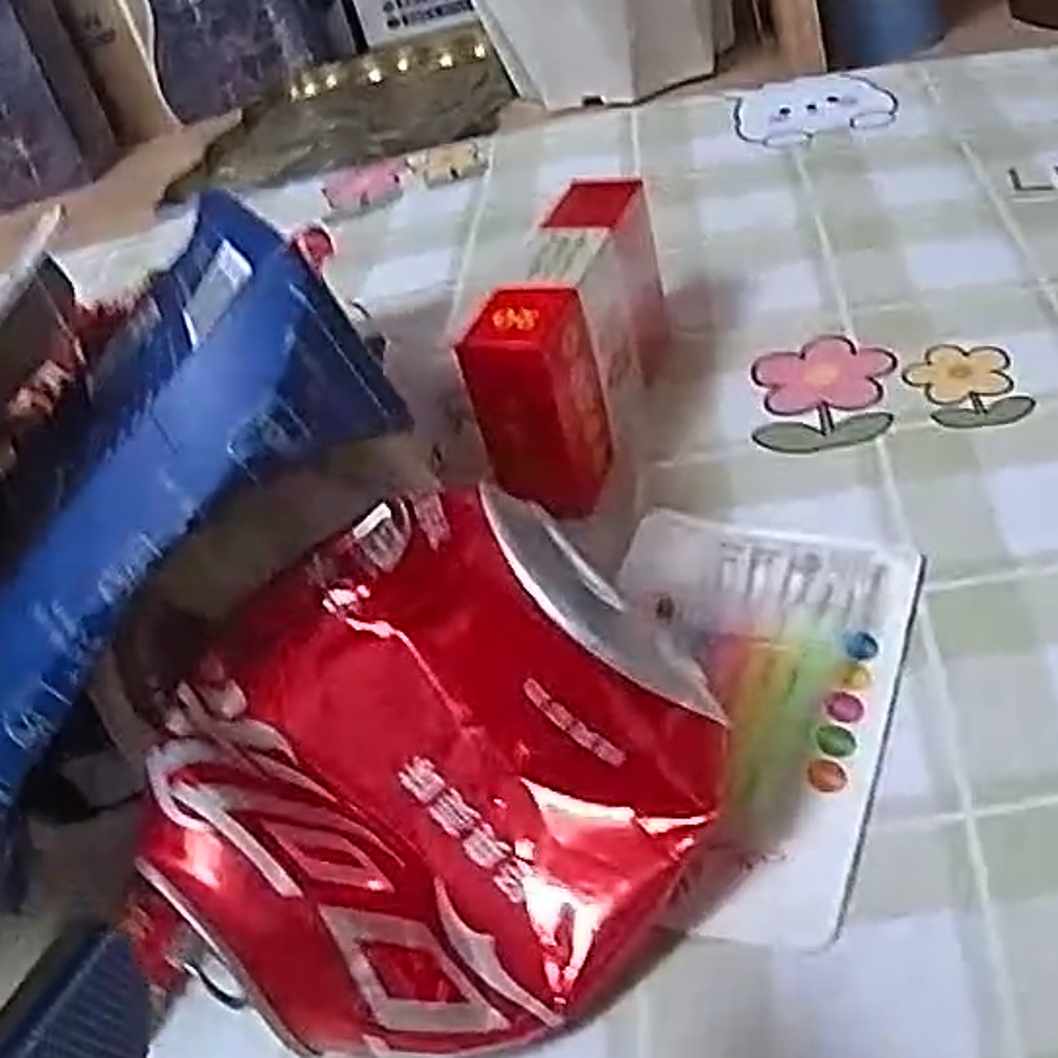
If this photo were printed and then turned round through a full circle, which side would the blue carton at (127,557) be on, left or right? left
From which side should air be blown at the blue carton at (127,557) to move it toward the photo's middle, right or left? left
